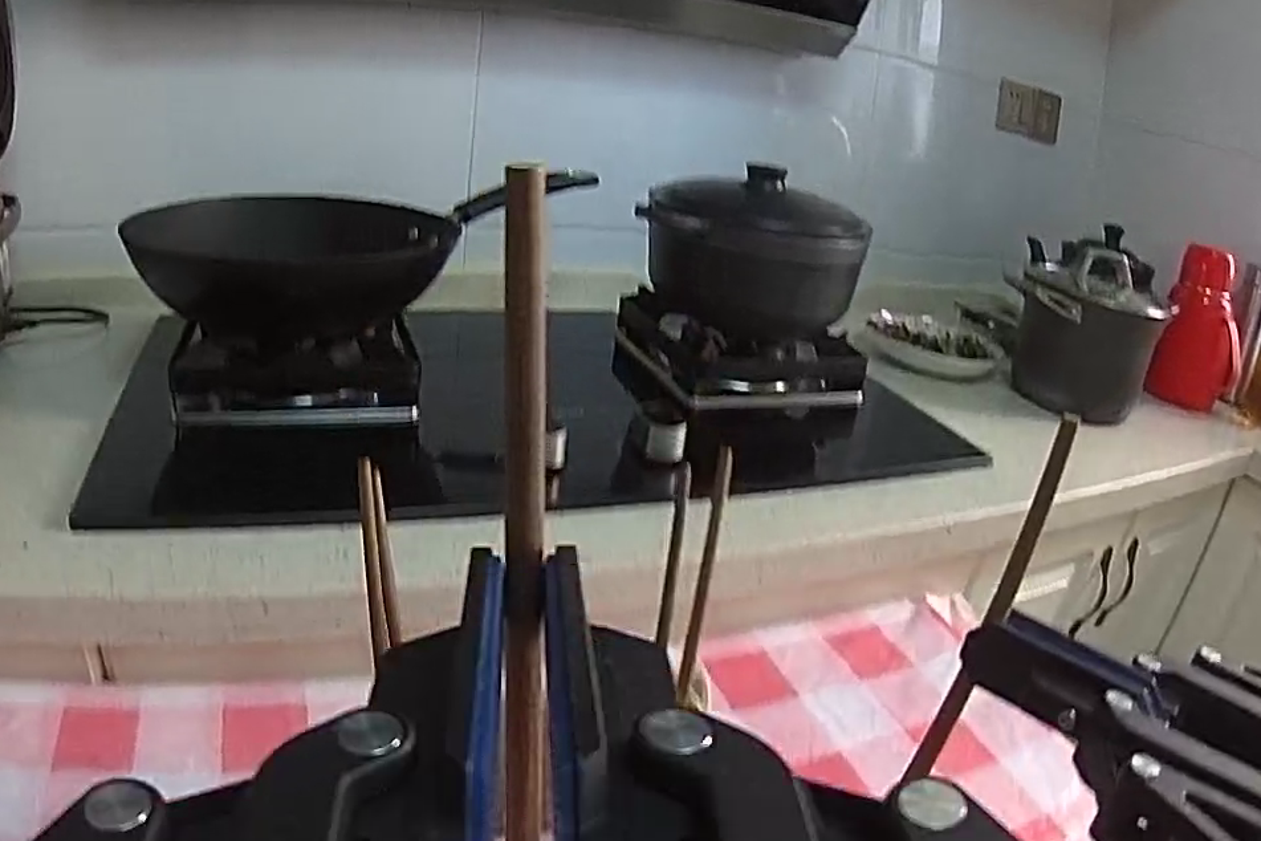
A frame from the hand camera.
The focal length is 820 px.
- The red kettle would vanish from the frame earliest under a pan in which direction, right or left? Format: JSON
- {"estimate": "left"}
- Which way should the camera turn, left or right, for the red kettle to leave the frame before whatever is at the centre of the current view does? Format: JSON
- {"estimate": "left"}
